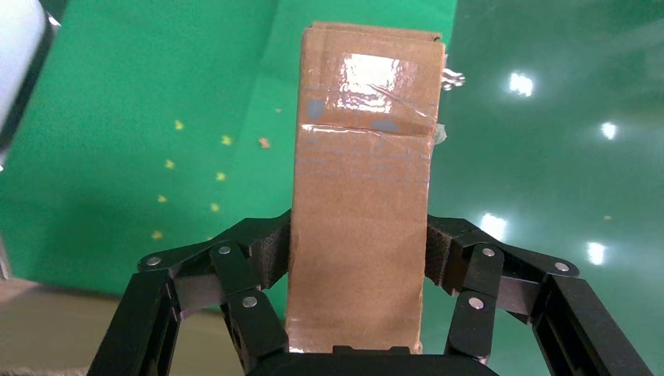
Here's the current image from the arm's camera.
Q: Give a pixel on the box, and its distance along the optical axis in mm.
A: [362, 203], 127 millimeters
